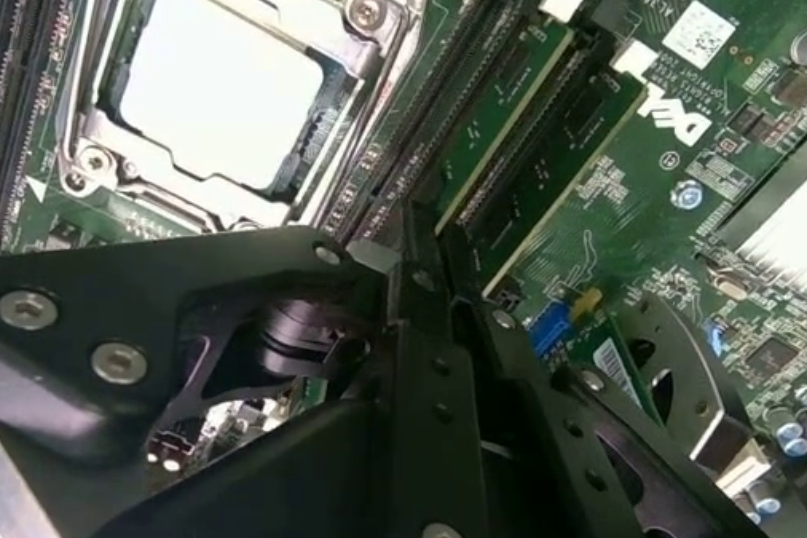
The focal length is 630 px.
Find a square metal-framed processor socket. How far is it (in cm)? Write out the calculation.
Pixel: (248, 55)
Edge pixels: (98, 31), (379, 110)
Size in the image = sqrt((379 - 98)**2 + (110 - 31)**2) = 292 px
Real size ~ 7.1 cm
Distance = focal length * real size / size in the image = 630 * 7.1 / 292 = 15.3 cm
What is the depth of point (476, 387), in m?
0.113
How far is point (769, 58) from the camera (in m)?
0.151
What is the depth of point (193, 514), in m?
0.064
